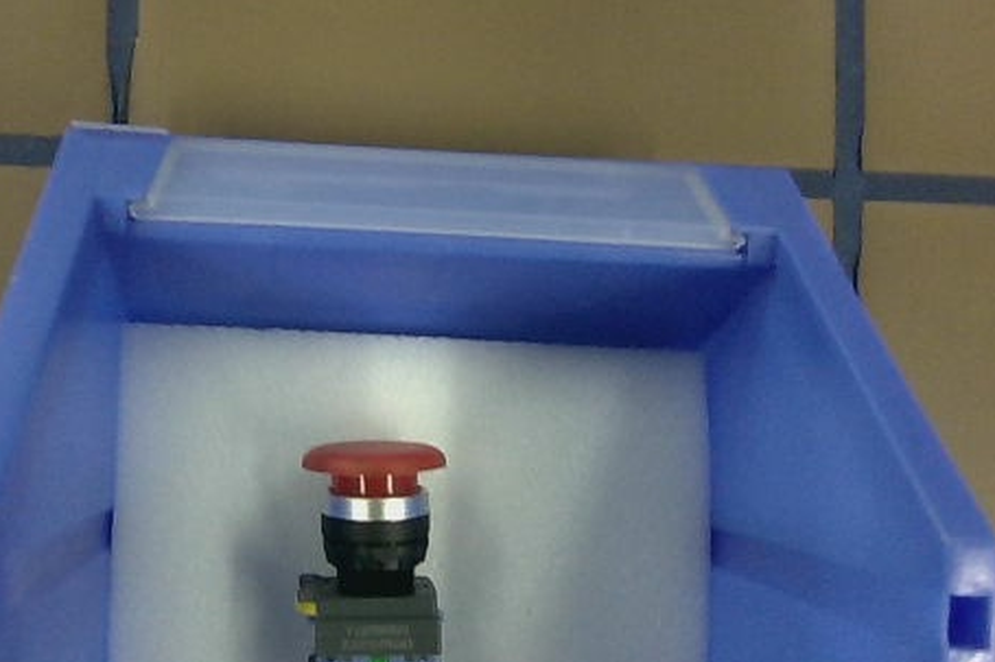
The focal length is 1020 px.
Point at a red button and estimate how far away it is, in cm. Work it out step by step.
Location: (368, 468)
Endpoints: (307, 467), (434, 467)
Span in pixels = 434 - 307 = 127 px
Physical span ≈ 3.3 cm
Distance = focal length * physical span / span in pixels = 1020 * 3.3 / 127 = 26.5 cm
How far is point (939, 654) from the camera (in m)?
0.20
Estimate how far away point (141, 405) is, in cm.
28.9
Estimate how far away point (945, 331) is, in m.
0.34
